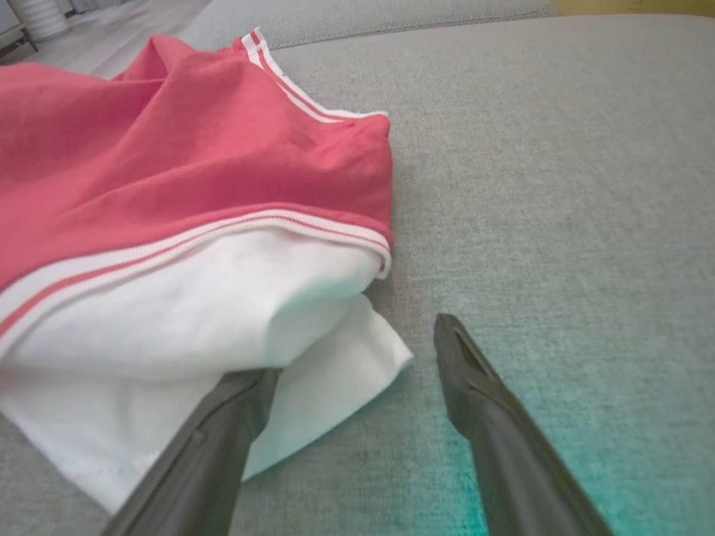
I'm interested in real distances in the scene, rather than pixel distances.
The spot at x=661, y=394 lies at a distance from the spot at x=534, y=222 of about 67 mm.
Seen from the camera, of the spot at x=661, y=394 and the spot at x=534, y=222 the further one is the spot at x=534, y=222.
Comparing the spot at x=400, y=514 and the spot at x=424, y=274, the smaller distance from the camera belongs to the spot at x=400, y=514.
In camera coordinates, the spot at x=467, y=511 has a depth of 83 mm.
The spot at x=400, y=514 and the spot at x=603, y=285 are 93 mm apart.
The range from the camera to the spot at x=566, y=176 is 151 mm.
